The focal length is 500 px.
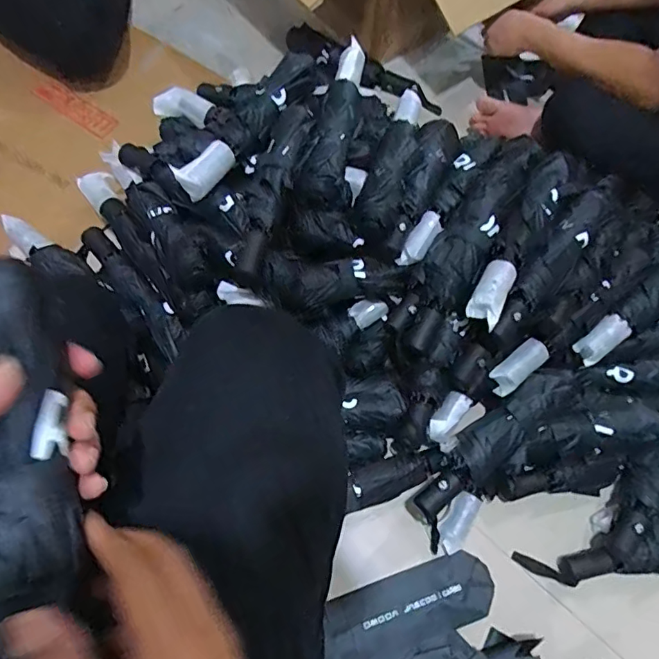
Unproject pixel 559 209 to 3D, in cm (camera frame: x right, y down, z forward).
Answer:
(30.2, -15.9, 66.4)

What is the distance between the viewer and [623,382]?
71.6cm

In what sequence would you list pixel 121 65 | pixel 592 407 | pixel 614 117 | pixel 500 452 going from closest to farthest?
pixel 500 452, pixel 592 407, pixel 614 117, pixel 121 65

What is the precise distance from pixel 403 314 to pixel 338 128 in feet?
0.874

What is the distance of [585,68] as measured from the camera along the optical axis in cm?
80.1

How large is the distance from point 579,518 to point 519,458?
159mm

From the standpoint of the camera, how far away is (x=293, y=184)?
627 millimetres

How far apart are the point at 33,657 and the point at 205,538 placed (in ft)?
0.482

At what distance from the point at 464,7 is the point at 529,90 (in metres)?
0.211

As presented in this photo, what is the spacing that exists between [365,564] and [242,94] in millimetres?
702

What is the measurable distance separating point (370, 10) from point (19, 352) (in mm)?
941

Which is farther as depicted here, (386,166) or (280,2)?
(280,2)

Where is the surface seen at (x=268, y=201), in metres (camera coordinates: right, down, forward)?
(-0.076, -0.160, 0.629)

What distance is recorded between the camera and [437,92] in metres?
1.058

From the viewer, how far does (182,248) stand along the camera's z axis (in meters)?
0.647

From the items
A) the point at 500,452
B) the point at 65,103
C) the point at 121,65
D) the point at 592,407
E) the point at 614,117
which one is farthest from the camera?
the point at 121,65

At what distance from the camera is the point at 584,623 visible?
664 millimetres

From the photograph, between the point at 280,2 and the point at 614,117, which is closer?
the point at 614,117

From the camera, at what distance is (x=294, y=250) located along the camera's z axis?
0.684m

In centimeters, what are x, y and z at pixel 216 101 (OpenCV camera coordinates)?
(-17.9, -36.0, 79.7)

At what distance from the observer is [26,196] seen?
2.862 ft

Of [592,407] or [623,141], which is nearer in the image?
[592,407]

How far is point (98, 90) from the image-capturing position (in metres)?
0.990
